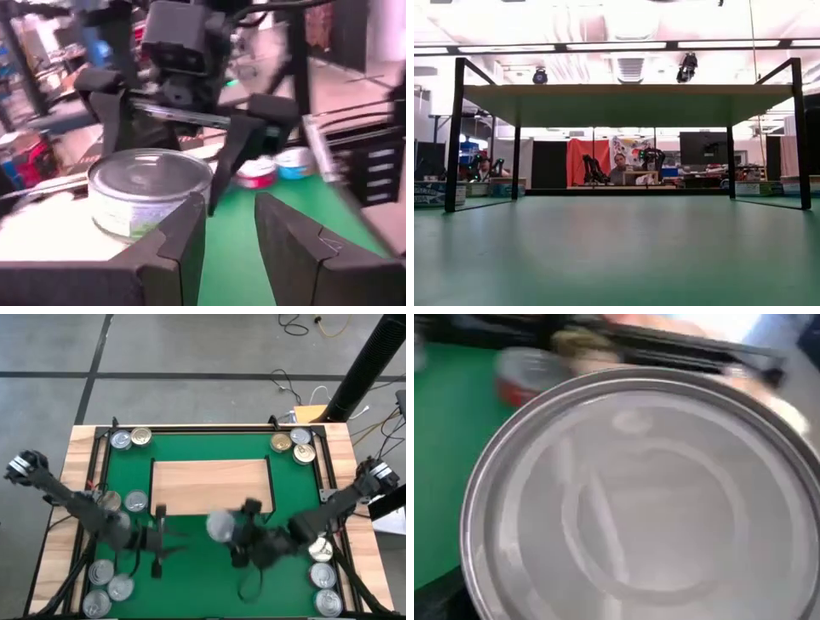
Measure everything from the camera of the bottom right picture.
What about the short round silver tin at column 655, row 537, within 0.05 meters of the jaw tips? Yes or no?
Yes

